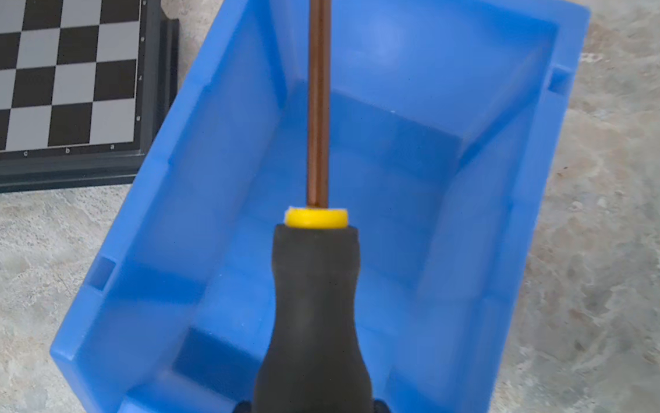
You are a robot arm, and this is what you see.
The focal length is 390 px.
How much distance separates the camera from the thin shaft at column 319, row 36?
Approximately 9.1 centimetres.
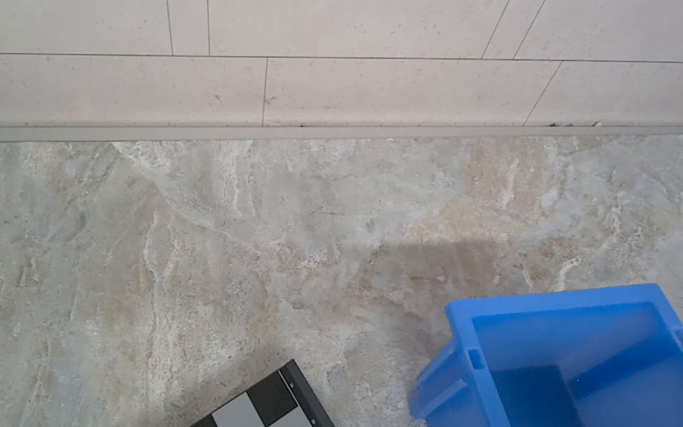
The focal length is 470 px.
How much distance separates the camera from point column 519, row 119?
Approximately 59.3 centimetres.
